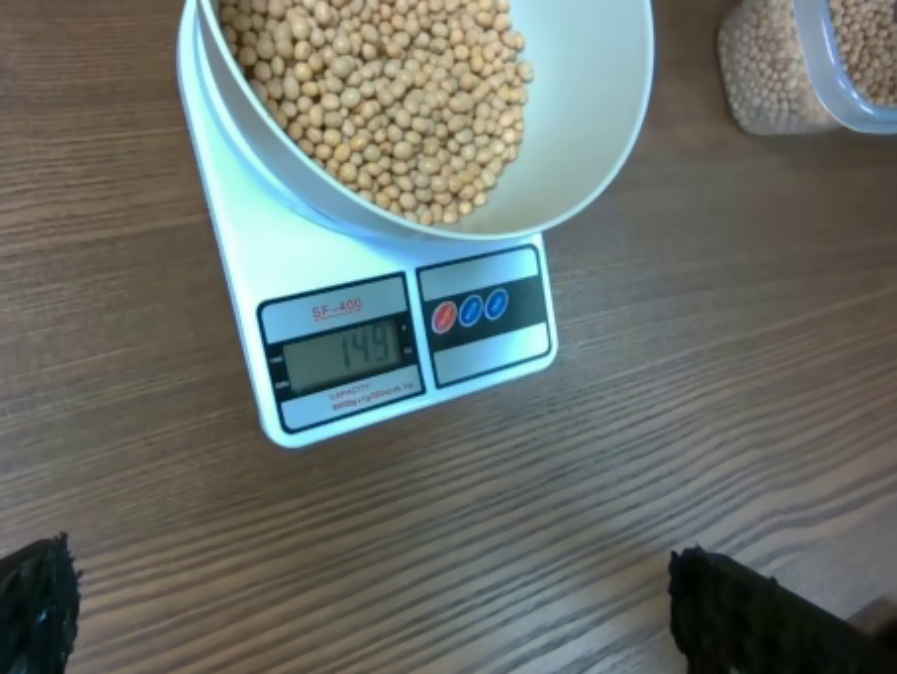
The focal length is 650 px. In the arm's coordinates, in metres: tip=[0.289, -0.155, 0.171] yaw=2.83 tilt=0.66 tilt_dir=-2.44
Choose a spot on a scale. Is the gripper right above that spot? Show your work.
Scale: pixel (391, 324)
Where the gripper would land: (218, 468)
Gap right in the image ≈ 0.069 m
Gap up in the image ≈ 0.062 m
Image right, in the arm's axes = (cos(yaw), sin(yaw)) = (cos(2.83), sin(2.83)) = (-0.952, 0.307)
Image up, in the arm's axes = (-sin(yaw), cos(yaw)) = (-0.307, -0.952)
Move = gap right * image right + gap up * image up = 0.069 * (-0.952, 0.307) + 0.062 * (-0.307, -0.952) = (-0.085, -0.038) m
Target = tip + move = (0.289, -0.155) + (-0.085, -0.038) = (0.204, -0.193) m
Distance to move = sqrt((-0.085)^2 + (-0.038)^2) = 0.093 m
Lined up (within 0.02 m)? 0.093 >= 0.02, so no
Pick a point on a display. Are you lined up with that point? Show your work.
Display: pixel (337, 357)
Where the gripper would land: (218, 468)
Gap right in the image ≈ 0.046 m
Gap up in the image ≈ 0.047 m
Image right, in the arm's axes = (cos(yaw), sin(yaw)) = (cos(2.83), sin(2.83)) = (-0.952, 0.307)
Image up, in the arm's axes = (-sin(yaw), cos(yaw)) = (-0.307, -0.952)
Move = gap right * image right + gap up * image up = 0.046 * (-0.952, 0.307) + 0.047 * (-0.307, -0.952) = (-0.058, -0.031) m
Target = tip + move = (0.289, -0.155) + (-0.058, -0.031) = (0.231, -0.186) m
Distance to move = sqrt((-0.058)^2 + (-0.031)^2) = 0.066 m
Lined up (within 0.02 m)? 0.066 >= 0.02, so no
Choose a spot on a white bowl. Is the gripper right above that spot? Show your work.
White bowl: pixel (589, 30)
Where the gripper would land: (218, 468)
Gap right in the image ≈ 0.129 m
Gap up in the image ≈ 0.177 m
Image right, in the arm's axes = (cos(yaw), sin(yaw)) = (cos(2.83), sin(2.83)) = (-0.952, 0.307)
Image up, in the arm's axes = (-sin(yaw), cos(yaw)) = (-0.307, -0.952)
Move = gap right * image right + gap up * image up = 0.129 * (-0.952, 0.307) + 0.177 * (-0.307, -0.952) = (-0.177, -0.129) m
Target = tip + move = (0.289, -0.155) + (-0.177, -0.129) = (0.112, -0.284) m
Distance to move = sqrt((-0.177)^2 + (-0.129)^2) = 0.219 m
Lined up (within 0.02 m)? 0.219 >= 0.02, so no
